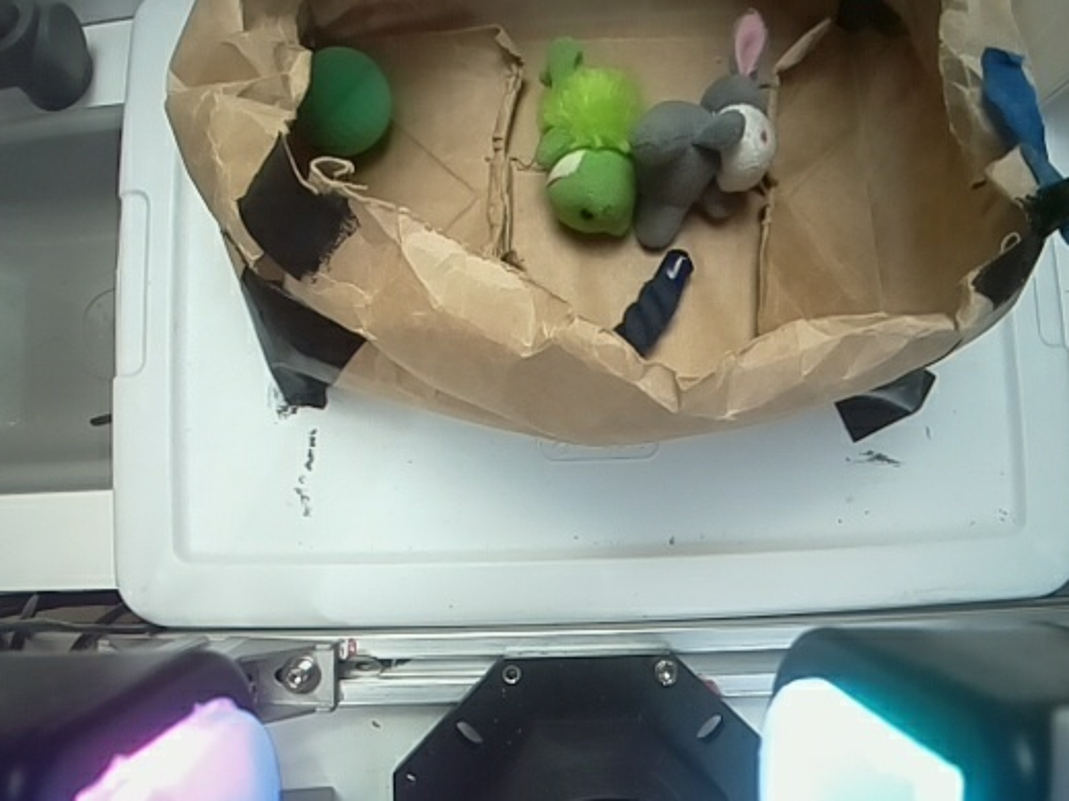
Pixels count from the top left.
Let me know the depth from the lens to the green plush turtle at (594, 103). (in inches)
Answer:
It's 9.7 inches away.
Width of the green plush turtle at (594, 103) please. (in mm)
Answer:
I'd estimate 33 millimeters.
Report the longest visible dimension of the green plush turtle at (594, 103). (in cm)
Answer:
Somewhere around 5.9 centimeters.
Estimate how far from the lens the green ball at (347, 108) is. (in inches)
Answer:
10.2 inches.
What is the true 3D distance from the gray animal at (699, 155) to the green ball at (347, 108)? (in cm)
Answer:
They're about 13.5 centimeters apart.
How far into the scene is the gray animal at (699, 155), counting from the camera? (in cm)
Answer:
It's about 24.2 centimeters away.
